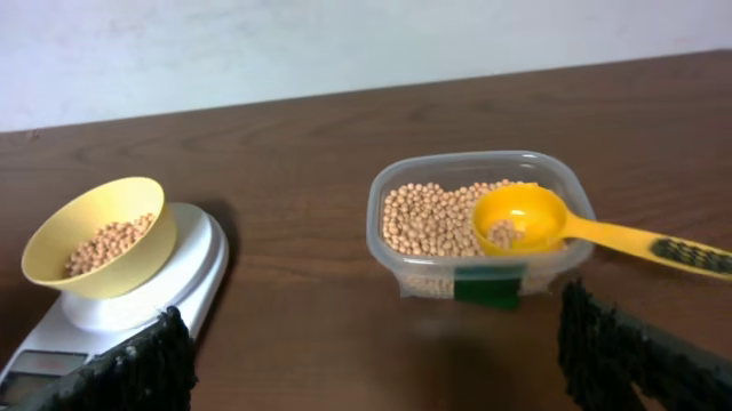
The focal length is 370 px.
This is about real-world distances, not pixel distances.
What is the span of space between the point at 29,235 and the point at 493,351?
538 millimetres

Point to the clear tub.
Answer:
(459,162)

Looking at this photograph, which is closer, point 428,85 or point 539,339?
point 539,339

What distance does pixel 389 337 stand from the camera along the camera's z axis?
11.30 inches

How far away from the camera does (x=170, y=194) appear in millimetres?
463

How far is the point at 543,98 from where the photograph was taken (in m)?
0.485

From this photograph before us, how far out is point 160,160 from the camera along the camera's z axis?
20.65 inches

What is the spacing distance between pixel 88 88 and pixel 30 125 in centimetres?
17.6

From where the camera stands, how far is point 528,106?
478 mm

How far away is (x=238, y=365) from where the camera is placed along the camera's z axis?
289mm

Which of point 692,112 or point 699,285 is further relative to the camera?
point 692,112

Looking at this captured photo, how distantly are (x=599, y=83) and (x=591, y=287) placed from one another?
33.1 centimetres

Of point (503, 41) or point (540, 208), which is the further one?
point (503, 41)

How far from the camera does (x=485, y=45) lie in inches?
20.34

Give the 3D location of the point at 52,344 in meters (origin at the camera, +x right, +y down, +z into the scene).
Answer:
(-0.256, 0.116, 0.303)

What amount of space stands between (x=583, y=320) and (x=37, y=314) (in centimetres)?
46.5

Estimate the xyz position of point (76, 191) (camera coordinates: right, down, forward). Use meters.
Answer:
(-0.393, -0.017, 0.504)

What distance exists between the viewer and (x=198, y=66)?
0.572 metres
